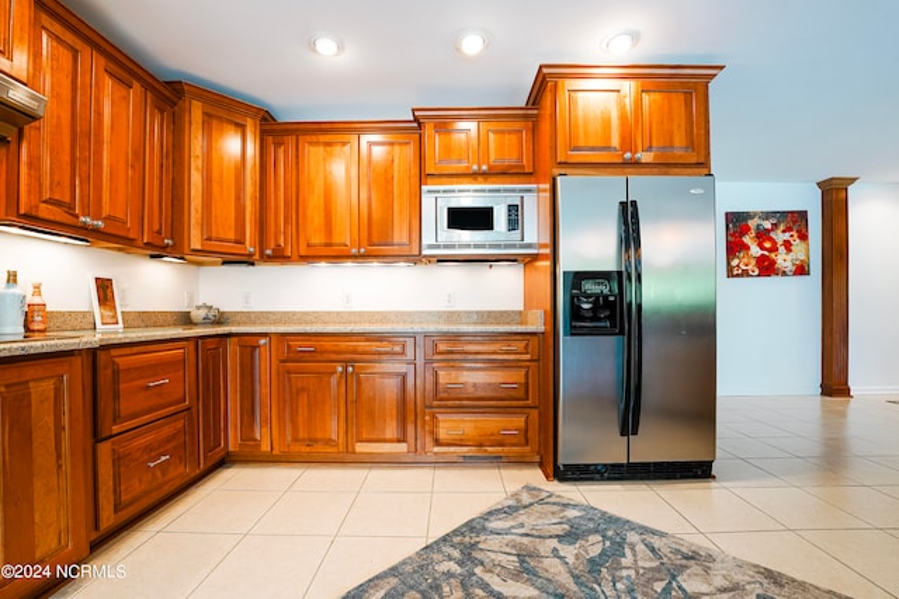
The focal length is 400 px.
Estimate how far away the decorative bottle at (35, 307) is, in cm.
190.9
